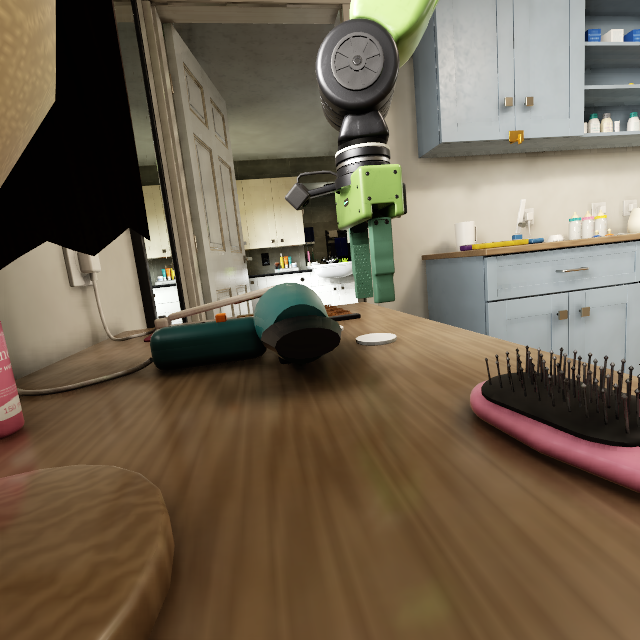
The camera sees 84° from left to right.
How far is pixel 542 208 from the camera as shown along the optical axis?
73.61 inches

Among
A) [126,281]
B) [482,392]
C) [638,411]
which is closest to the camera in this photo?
[638,411]

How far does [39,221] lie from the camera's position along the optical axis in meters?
0.185

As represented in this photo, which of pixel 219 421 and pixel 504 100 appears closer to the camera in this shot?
pixel 219 421

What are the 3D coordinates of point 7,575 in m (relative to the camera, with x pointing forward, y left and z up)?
(0.104, 0.091, -0.075)

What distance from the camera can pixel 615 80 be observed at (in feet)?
6.033

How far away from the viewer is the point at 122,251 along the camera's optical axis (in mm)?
873

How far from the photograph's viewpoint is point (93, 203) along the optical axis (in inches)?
7.20

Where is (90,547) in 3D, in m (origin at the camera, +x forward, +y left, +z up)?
(0.116, 0.074, -0.074)

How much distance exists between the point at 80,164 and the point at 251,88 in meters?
2.761

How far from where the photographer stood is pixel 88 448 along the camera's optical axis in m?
0.231

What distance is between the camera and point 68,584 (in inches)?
4.02

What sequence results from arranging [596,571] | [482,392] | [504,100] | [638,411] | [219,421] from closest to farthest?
[596,571] → [638,411] → [482,392] → [219,421] → [504,100]

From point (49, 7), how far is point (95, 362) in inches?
18.89

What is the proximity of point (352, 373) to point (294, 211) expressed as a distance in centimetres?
388.2

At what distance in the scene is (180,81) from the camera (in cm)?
158.9

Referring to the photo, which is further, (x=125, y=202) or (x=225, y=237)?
(x=225, y=237)

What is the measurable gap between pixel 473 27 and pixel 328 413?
6.135 feet

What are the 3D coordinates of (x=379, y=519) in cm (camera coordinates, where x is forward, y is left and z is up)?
(14.1, -2.4, -7.9)

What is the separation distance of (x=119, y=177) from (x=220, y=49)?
7.789 feet

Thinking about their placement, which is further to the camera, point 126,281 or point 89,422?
point 126,281

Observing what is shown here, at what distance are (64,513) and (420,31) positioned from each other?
0.499 m

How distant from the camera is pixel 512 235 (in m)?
1.695
